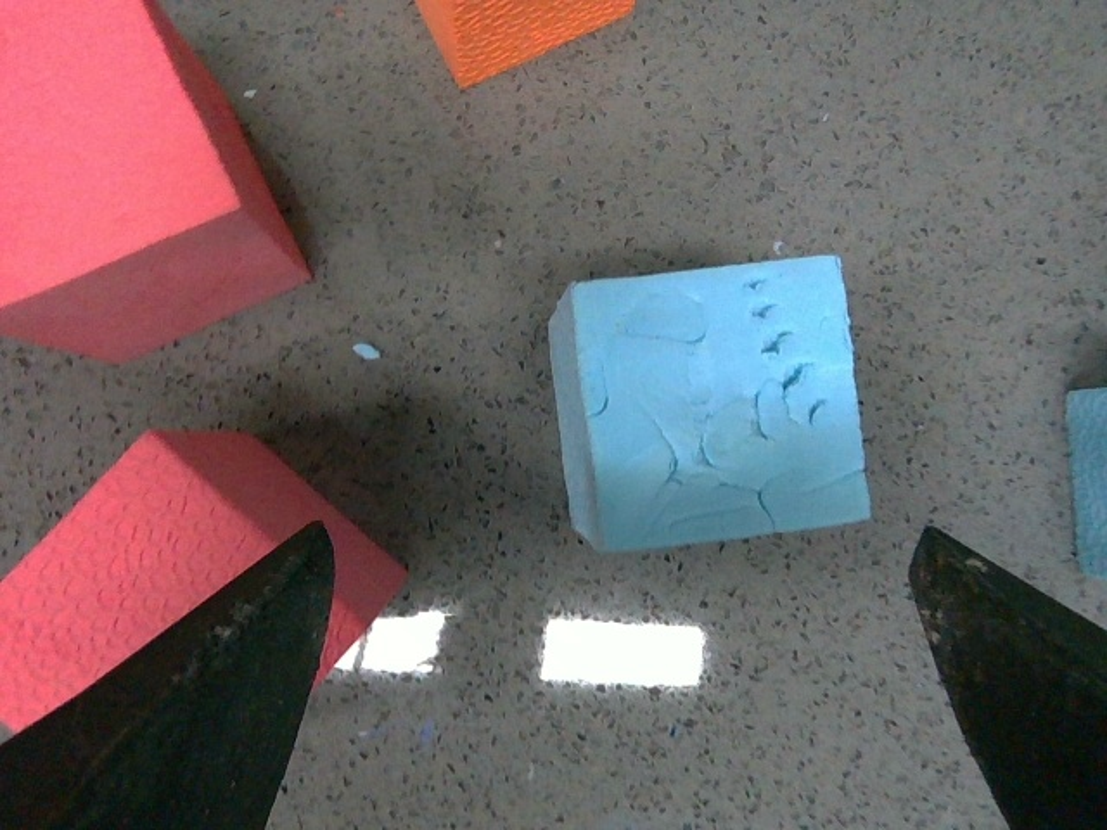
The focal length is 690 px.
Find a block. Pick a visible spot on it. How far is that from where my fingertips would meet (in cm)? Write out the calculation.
Where the fingertips would meet: pixel (622, 550), depth ≈ 10.2 cm
Block: pixel (710, 419), depth ≈ 14.5 cm
Forward = object depth − fingertip depth = 14.5 − 10.2 = 4.3 cm
Right of the fingertips ≈ 2.3 cm
Down from the fingertips ≈ -2.0 cm
Distance = √(forward² + right² + down²) = √(4.3² + 2.3² + (-2.0)²) = 5.3 cm
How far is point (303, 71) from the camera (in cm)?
19.8
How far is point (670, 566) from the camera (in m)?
0.20
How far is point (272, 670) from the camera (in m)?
0.08
